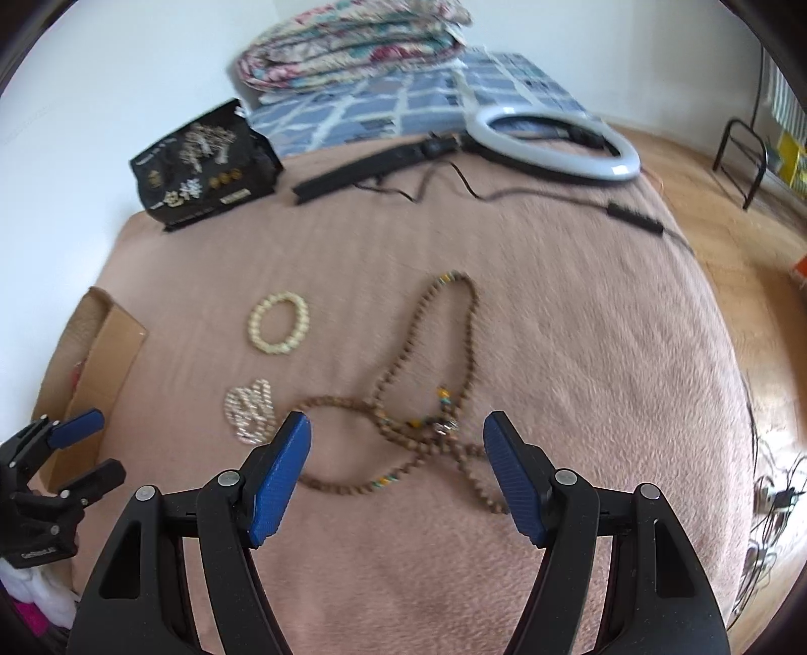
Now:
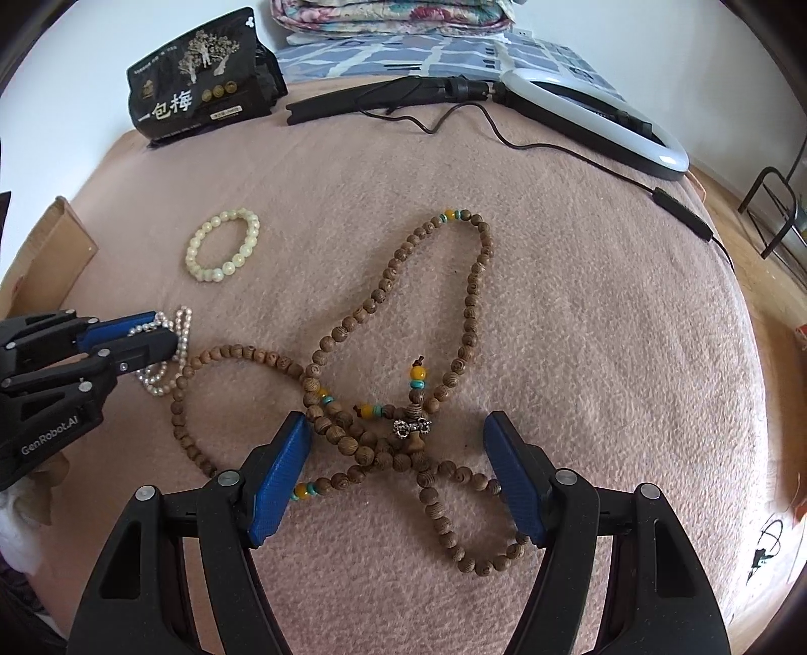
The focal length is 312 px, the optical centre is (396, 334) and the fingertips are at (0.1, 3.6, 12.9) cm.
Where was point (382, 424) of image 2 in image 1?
[427, 429]
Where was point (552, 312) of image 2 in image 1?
[526, 335]
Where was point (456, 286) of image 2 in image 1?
[458, 331]
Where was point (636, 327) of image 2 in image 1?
[592, 331]
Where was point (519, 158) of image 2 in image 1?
[490, 211]
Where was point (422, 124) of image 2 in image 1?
[410, 195]
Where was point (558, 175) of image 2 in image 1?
[523, 217]
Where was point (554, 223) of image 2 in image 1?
[522, 265]
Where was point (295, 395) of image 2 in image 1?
[368, 422]
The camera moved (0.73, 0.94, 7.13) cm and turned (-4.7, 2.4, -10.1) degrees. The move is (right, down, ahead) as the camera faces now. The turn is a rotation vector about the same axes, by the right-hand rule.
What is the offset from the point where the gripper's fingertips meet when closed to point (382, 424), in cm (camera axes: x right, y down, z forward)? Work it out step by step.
In image 1: (427, 429)
Lens distortion: too large to triangulate
Depth by eye ≈ 11.6 cm
Right of the camera = (x − centre x) × depth ÷ focal length = (382 − 396) × 11.6 ÷ 312 = -0.5 cm
Down from the camera = (y − centre y) × depth ÷ focal length = (424 − 334) × 11.6 ÷ 312 = 3.3 cm
Offset = (right, down, depth) − fingertips = (-0.5, 3.3, 11.6) − (0.1, 3.6, 12.9) = (-0.6, -0.3, -1.3) cm
Between the fingers? yes
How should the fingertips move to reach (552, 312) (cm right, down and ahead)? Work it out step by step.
In image 1: (526, 335)
Lens distortion: small
With the camera's turn undone = (526, 335) rotated by (4.7, -2.4, 10.1) degrees = (511, 331)
Disparity in x = 511 − 552 = -41 px
Pixels from centre = 511 − 396 = 115 px
Depth = (focal length × move right − pixels from centre × move ahead) ÷ disparity = (312 × 0.73 − 115 × 7.13) ÷ (-41) = (227.76 − 819.95) ÷ (-41) = -592.19 ÷ (-41) = 14.4 cm
Right of the camera ≈ 7.9 cm
Down from the camera ≈ -1.2 cm
Offset = (right, down, depth) − fingertips = (7.9, -1.2, 14.4) − (0.1, 3.6, 12.9) = (7.8, -4.8, 1.5) cm
Between the fingers? no
